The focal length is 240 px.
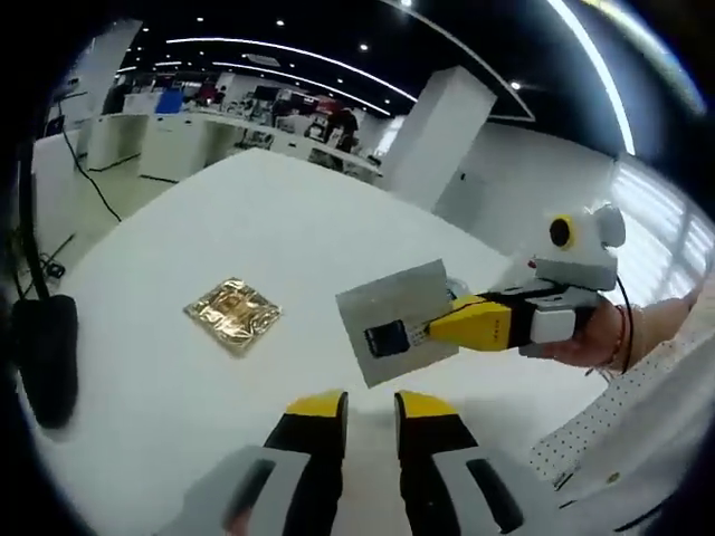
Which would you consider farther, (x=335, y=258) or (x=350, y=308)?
(x=335, y=258)

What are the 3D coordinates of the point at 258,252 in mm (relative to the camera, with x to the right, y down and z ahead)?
(-122, -34, 243)

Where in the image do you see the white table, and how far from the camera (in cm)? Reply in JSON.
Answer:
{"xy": [279, 225], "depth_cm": 31.9}

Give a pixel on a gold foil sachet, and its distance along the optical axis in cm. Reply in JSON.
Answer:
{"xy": [235, 314], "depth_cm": 16.3}

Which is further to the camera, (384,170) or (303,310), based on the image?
(384,170)

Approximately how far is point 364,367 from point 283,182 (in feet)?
1.665

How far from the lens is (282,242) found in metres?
0.284

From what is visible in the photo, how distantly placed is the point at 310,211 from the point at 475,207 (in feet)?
10.513

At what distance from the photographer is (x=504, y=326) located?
0.393ft

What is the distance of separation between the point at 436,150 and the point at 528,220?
1.410m

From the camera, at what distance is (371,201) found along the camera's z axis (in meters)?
0.732

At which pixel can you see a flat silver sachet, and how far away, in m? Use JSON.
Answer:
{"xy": [397, 321], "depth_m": 0.131}

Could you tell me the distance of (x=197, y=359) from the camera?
0.391ft

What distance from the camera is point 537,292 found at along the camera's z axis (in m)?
0.145

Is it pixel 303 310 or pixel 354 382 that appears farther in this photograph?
pixel 303 310

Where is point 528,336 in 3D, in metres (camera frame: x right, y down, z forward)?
(0.101, 0.034, 0.120)

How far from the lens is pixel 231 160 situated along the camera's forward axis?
506mm

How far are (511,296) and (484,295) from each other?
2.1cm

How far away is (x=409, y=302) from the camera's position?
5.13 inches

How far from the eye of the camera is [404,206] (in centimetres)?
99.7
